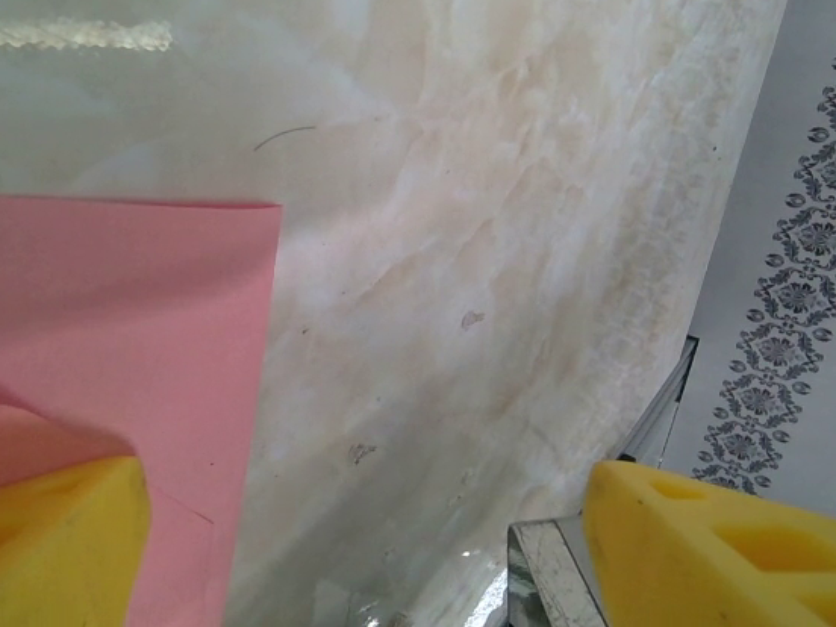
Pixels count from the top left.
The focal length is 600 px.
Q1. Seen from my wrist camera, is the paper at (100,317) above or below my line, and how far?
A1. Up 1.2 inches.

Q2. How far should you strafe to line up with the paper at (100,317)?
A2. Left 1.5 inches.

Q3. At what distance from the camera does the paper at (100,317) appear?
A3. 3.3 inches.

